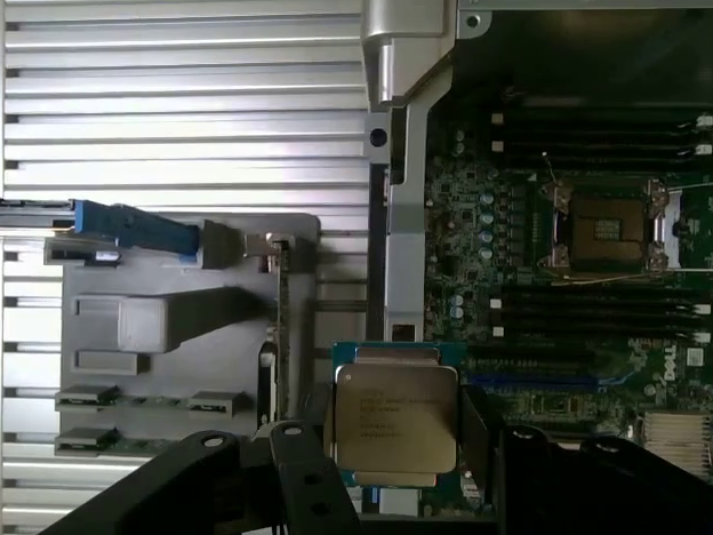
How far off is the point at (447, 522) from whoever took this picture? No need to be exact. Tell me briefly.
About 80 mm from the camera.

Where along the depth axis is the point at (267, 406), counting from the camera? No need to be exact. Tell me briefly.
Roughly 294 mm.

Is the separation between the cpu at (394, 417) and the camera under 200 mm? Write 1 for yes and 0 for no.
1

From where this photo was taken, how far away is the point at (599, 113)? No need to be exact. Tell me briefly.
The depth is 337 mm.

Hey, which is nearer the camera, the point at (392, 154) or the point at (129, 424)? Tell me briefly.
Closer: the point at (392, 154)

